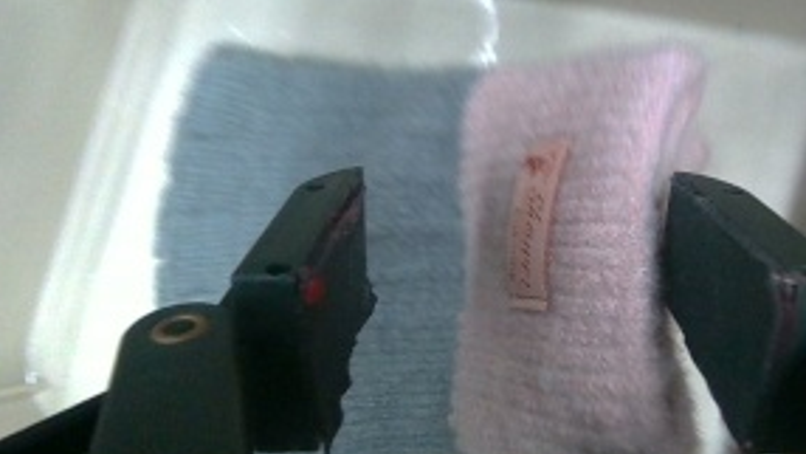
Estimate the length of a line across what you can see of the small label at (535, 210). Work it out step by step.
True span ≈ 3.2 cm
Edges: (523, 309), (545, 141)
Span in pixels = √((545 - 523)² + (309 - 141)²) = 169 px
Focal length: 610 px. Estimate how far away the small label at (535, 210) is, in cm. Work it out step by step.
Distance = focal length × true span / span in pixels = 610 × 3.2 / 169 = 11.6 cm
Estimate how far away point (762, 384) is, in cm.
7.5
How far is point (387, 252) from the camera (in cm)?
16.9
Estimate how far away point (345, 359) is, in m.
0.090
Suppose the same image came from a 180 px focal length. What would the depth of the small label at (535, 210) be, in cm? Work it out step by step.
Distance = focal length × true span / span in pixels = 180 × 3.2 / 169 = 3.4 cm
